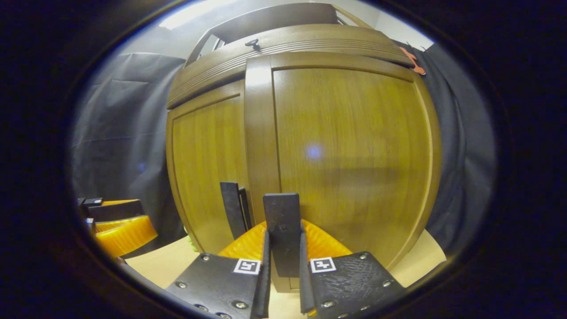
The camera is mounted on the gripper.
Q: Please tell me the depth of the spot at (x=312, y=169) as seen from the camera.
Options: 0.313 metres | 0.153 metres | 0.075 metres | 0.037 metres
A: 0.153 metres
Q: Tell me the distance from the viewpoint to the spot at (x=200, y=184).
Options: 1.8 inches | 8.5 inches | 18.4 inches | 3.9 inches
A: 8.5 inches
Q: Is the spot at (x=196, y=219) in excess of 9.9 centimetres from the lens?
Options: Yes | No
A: Yes
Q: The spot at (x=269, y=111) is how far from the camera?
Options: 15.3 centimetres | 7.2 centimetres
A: 15.3 centimetres
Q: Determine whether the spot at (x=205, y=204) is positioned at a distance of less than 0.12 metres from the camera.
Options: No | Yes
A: No
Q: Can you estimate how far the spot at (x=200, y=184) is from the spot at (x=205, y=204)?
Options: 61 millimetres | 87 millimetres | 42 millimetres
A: 42 millimetres
